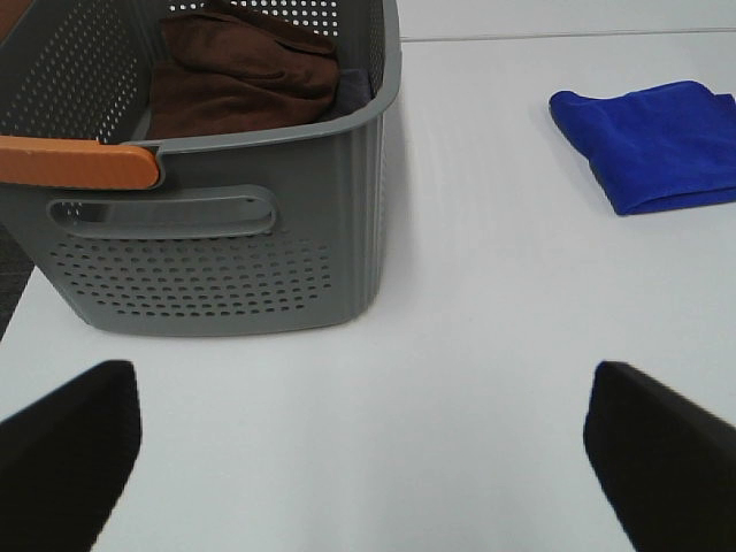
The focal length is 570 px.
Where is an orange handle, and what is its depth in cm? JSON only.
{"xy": [75, 161], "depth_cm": 26.7}
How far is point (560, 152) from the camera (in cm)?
53.6
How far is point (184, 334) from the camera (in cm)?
40.9
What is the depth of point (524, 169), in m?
0.523
